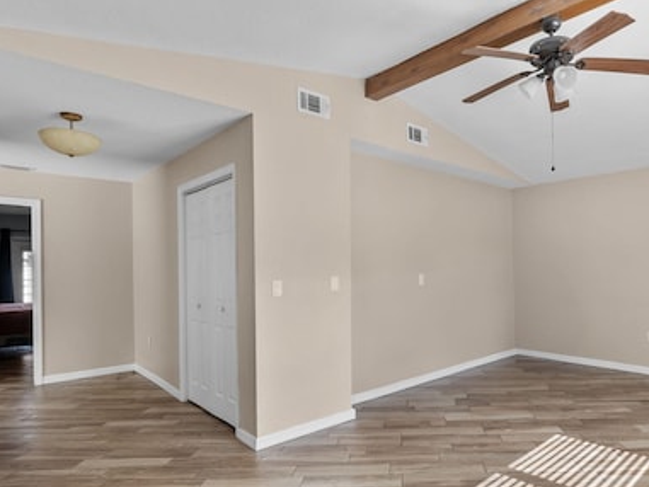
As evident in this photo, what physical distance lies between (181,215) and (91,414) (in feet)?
6.40

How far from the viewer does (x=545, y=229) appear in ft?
18.1

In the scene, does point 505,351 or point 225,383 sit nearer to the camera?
point 225,383

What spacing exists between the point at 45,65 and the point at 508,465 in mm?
3612

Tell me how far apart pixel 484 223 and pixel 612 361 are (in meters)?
2.34

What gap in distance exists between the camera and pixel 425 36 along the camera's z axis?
3.09 m

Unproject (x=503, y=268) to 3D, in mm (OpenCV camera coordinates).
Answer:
(2513, 345, 5709)

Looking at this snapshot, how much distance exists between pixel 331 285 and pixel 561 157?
3186 mm

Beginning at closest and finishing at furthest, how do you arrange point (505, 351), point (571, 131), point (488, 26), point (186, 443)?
point (488, 26)
point (186, 443)
point (571, 131)
point (505, 351)

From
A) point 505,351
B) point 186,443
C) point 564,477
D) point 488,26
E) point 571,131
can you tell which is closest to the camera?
point 564,477

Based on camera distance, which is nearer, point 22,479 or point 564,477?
point 564,477

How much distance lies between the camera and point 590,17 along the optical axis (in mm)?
2716

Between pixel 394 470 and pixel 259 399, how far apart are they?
1.11 m

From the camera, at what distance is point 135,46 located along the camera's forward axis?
3.02 metres

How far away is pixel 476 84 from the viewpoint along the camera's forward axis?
368cm

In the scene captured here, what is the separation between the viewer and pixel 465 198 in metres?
5.33

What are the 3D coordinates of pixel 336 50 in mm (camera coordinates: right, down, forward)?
(131, -1370, 3298)

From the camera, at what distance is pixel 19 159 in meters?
5.03

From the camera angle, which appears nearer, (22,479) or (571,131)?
(22,479)

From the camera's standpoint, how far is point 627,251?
4665mm

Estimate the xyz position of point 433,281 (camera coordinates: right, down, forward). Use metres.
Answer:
(1.30, 0.45, 4.90)

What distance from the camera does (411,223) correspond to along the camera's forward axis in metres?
4.75

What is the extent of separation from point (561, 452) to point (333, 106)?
318 centimetres
